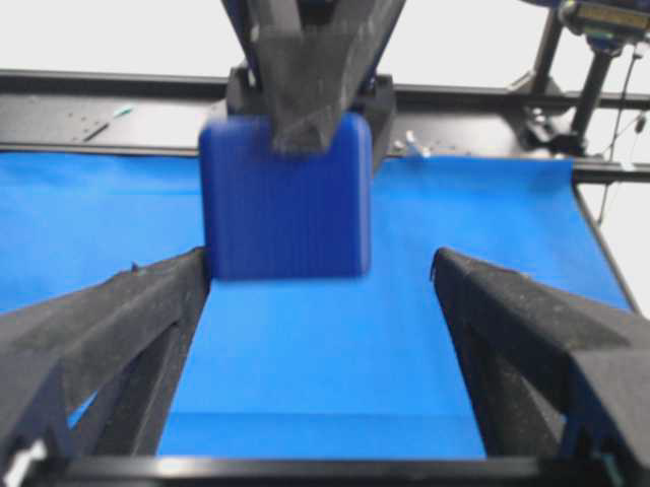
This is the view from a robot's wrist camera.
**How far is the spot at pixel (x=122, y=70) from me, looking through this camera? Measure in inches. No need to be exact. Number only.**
34

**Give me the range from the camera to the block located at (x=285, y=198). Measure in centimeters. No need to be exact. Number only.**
15

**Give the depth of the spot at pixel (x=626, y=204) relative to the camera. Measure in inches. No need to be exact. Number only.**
28

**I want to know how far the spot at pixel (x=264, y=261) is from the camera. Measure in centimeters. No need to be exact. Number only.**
15

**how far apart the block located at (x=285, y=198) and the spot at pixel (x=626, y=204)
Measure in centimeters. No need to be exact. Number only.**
66

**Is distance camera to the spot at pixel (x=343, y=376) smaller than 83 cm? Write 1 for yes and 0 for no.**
1

